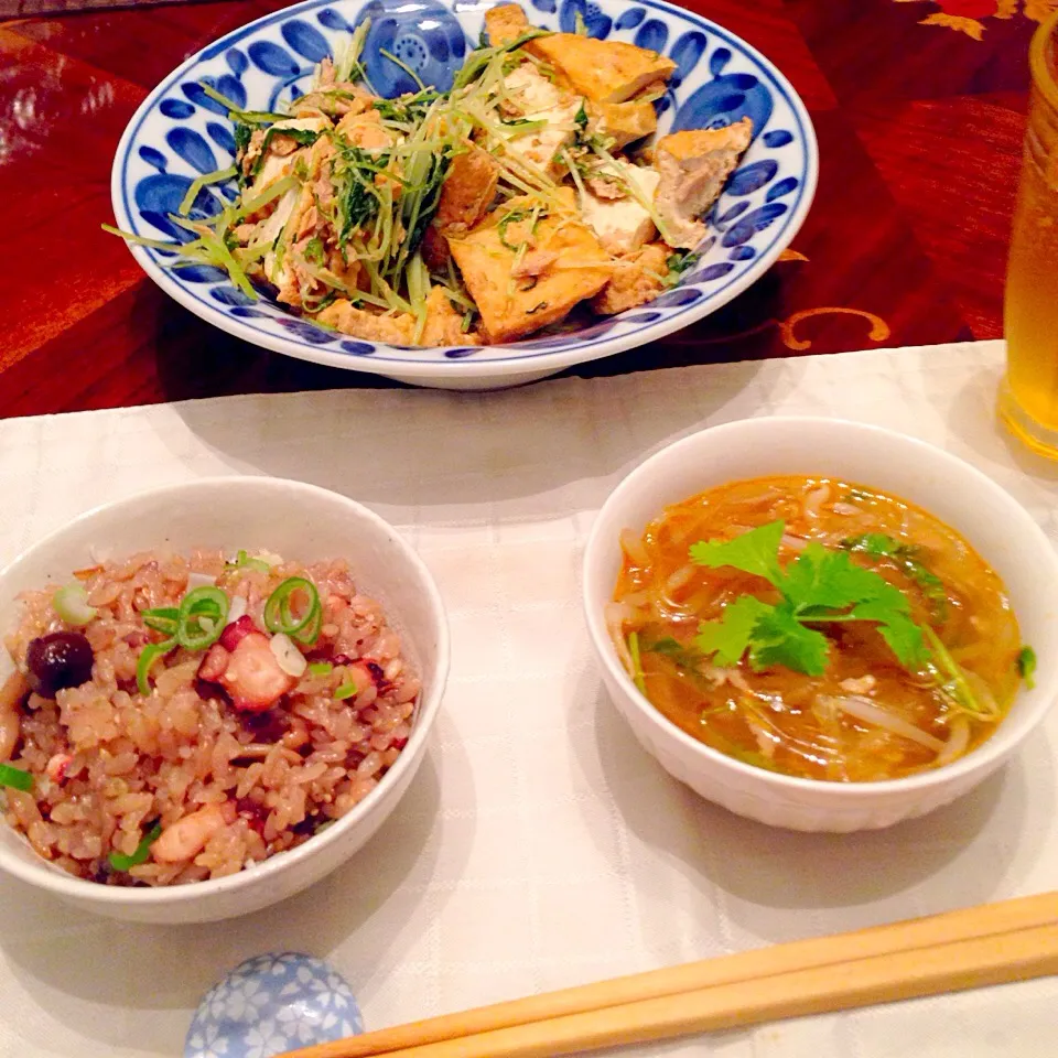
In the real world, how wide is the fried tofu piece at pixel (541, 289) in centimetres? Roughly is fine.
Answer: 4
what depth is the cilantro leaf at pixel (807, 602) at
Measure in centimetres. Roughly is fine.
Answer: 37
Depth to the sliced green onion at pixel (287, 614), please. Measure in centimetres. Roughly is fine.
Answer: 39
